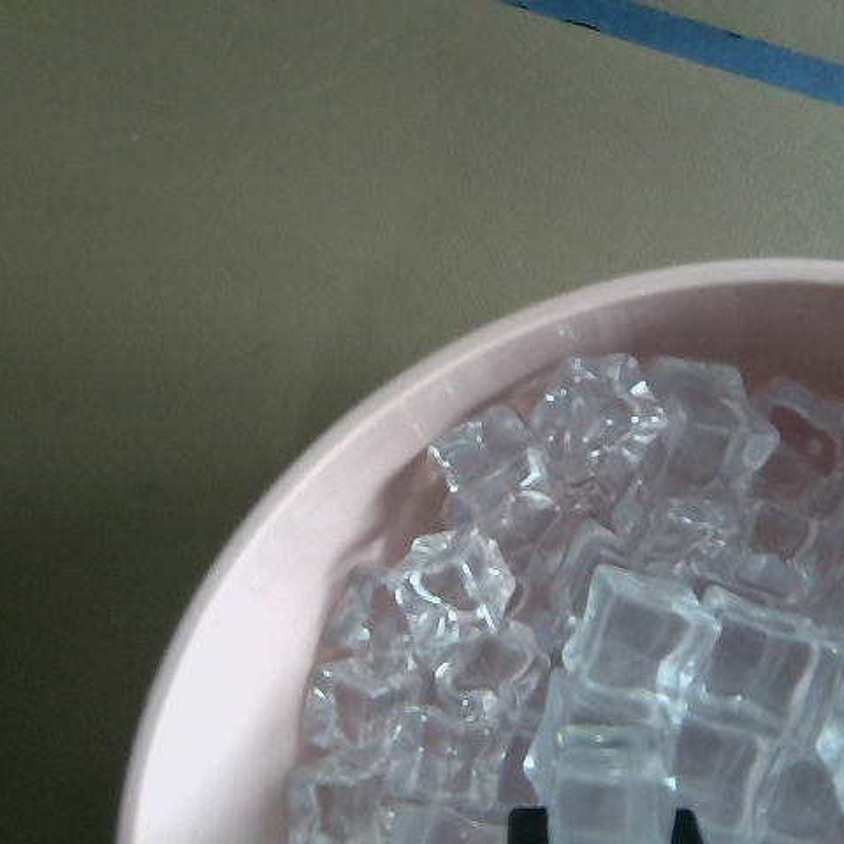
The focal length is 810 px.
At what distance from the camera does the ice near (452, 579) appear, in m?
0.169
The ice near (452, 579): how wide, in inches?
0.9
